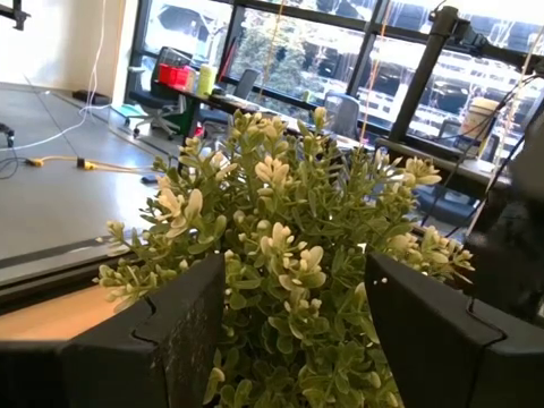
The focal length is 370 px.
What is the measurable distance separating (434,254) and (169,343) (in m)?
0.130

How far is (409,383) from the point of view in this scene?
85 millimetres

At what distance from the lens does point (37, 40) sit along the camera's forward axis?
424.7 cm

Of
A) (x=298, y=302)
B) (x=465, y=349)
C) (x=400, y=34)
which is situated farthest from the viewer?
(x=400, y=34)

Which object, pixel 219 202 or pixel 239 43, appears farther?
pixel 239 43

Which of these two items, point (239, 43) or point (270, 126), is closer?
point (270, 126)

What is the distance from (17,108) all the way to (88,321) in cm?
470.4

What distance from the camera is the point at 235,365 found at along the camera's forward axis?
13.8 cm

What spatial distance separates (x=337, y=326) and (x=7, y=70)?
5308mm

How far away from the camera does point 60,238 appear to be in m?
2.154

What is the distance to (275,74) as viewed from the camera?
4138 millimetres

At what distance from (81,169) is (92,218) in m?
0.914

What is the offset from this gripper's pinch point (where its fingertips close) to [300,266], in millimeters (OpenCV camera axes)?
(1, -1, 3)

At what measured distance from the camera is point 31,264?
1.846 metres

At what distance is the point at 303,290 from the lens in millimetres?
121

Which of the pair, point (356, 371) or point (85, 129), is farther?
point (85, 129)

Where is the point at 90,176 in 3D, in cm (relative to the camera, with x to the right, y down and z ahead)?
(-155.7, -23.7, 309.8)

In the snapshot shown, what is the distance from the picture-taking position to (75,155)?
3.371 m

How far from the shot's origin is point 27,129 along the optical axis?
3.540 meters

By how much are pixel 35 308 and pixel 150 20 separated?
5.324 m

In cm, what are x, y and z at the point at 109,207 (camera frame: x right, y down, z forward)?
(-120.6, 3.0, 268.9)

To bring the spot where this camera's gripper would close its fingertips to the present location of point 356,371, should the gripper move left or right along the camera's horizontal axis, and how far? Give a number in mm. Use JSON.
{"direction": "right", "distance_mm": 21}

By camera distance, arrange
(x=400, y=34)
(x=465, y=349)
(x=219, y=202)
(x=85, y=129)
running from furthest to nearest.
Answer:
1. (x=85, y=129)
2. (x=400, y=34)
3. (x=219, y=202)
4. (x=465, y=349)

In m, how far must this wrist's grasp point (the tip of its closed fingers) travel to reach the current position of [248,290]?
0.029

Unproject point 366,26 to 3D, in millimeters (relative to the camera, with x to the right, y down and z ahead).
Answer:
(898, -1686, 3501)

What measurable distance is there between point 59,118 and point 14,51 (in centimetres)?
93.3

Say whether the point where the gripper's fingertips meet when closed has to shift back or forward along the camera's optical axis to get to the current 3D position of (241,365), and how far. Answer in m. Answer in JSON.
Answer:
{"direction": "forward", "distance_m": 0.029}
